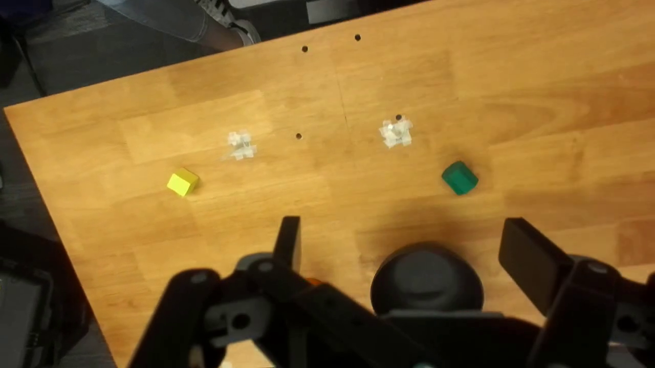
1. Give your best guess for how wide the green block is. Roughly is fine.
2 in
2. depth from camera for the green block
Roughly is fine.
21 in
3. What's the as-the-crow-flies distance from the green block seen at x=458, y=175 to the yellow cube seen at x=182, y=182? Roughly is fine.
17 in
